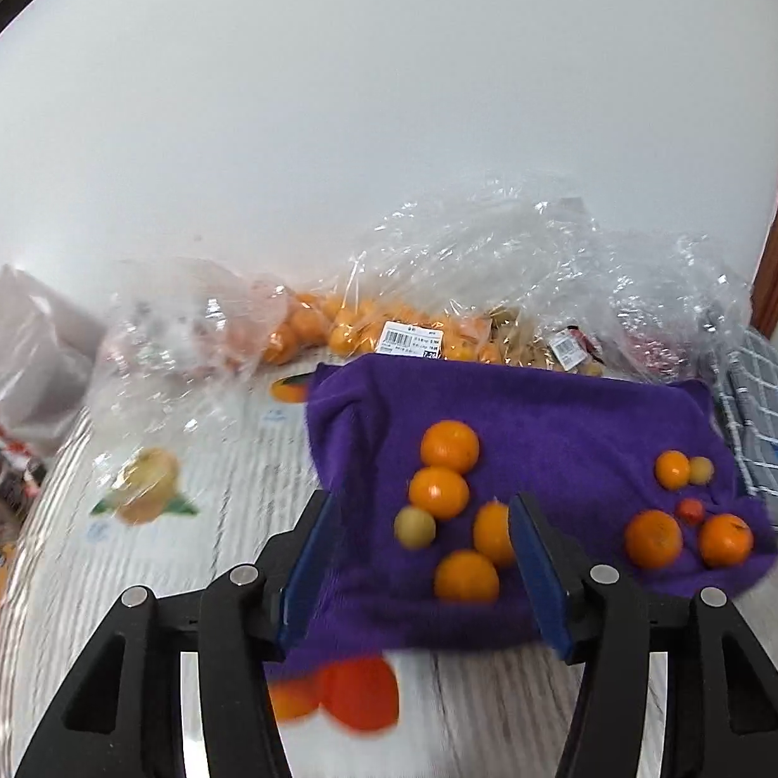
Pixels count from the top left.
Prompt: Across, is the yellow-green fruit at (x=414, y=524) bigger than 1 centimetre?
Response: Yep.

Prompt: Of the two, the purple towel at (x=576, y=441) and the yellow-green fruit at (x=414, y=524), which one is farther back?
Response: The purple towel.

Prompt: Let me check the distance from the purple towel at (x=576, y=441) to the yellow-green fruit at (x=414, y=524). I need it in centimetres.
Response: 17.0 centimetres.

